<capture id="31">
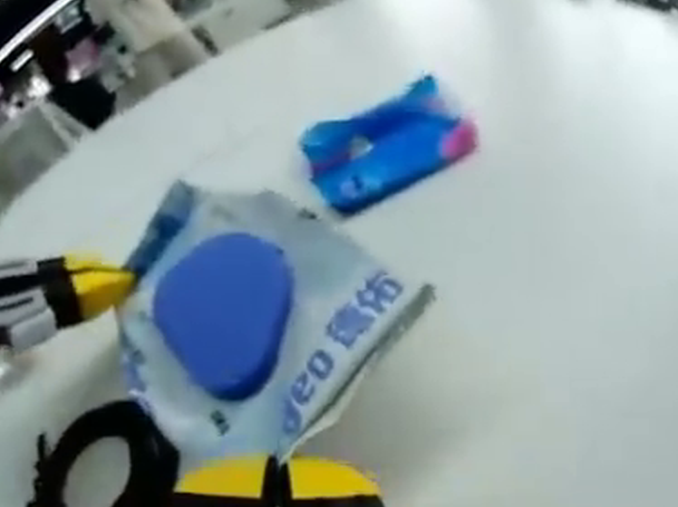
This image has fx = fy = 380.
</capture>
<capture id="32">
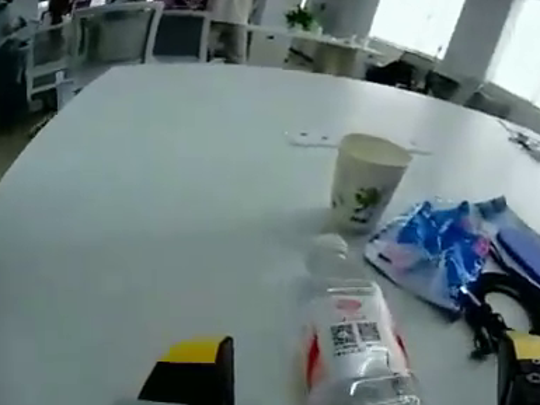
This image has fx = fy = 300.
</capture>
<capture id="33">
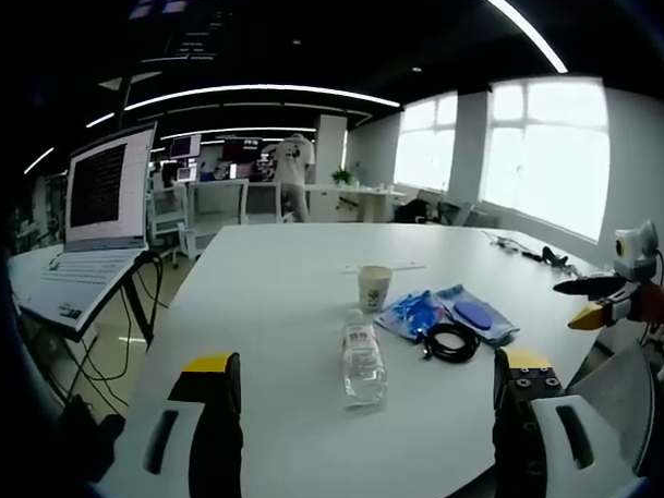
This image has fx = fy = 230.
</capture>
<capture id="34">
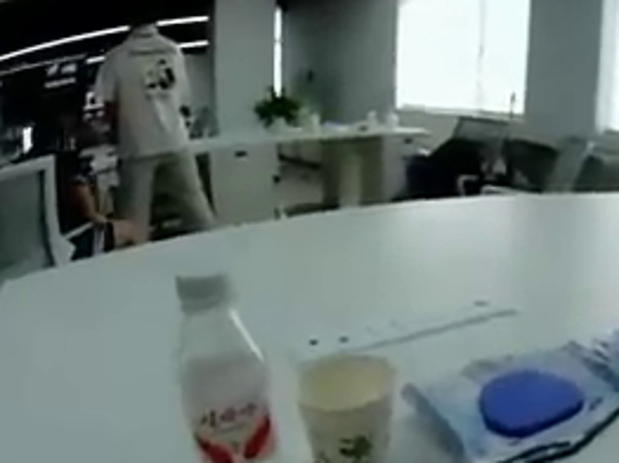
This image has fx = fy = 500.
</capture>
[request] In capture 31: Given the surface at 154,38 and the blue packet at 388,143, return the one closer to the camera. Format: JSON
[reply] {"result": "blue packet at 388,143"}
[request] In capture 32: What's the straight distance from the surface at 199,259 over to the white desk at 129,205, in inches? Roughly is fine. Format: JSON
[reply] {"result_in": 4}
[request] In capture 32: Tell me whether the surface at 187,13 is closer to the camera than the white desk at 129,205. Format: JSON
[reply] {"result": false}
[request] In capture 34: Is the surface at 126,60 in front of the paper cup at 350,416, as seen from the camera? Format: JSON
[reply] {"result": false}
